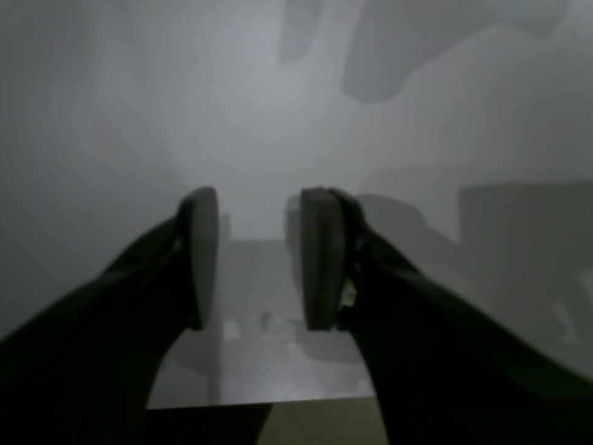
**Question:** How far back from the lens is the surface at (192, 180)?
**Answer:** 17.6 centimetres

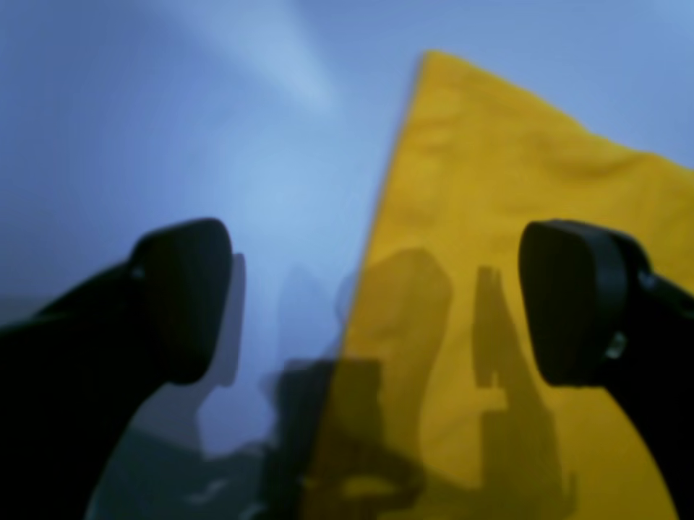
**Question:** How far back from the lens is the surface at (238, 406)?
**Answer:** 13.7 centimetres

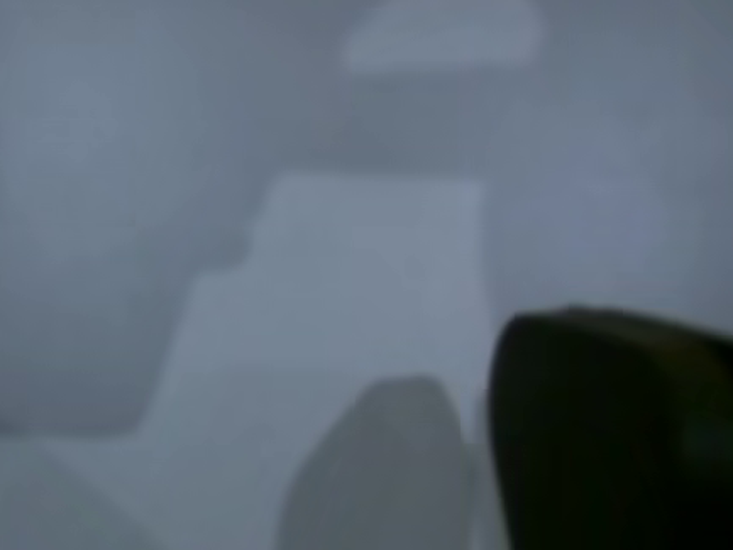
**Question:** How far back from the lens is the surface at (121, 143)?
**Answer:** 14.0 centimetres

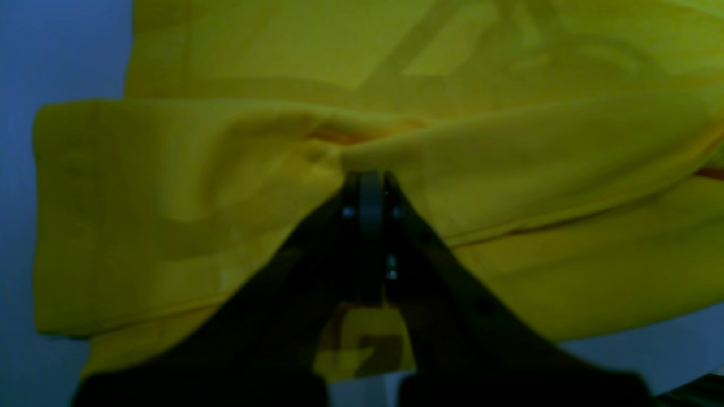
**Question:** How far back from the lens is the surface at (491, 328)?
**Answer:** 5.8 centimetres

